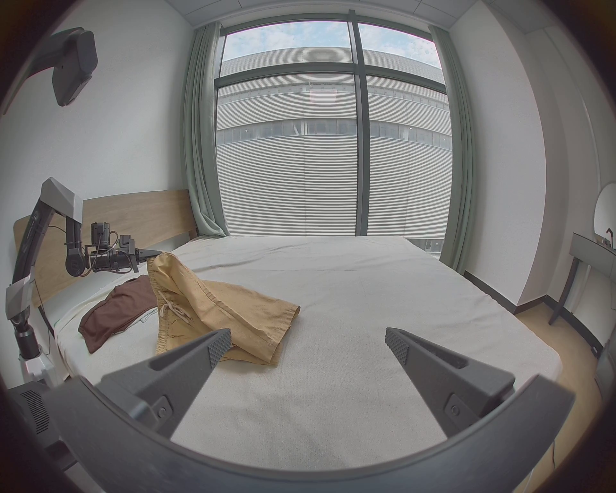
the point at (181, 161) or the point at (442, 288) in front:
The point at (442, 288)
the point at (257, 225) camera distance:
1543 millimetres
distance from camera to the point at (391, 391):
245 millimetres
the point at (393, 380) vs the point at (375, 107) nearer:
The point at (393, 380)
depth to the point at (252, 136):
1316 millimetres
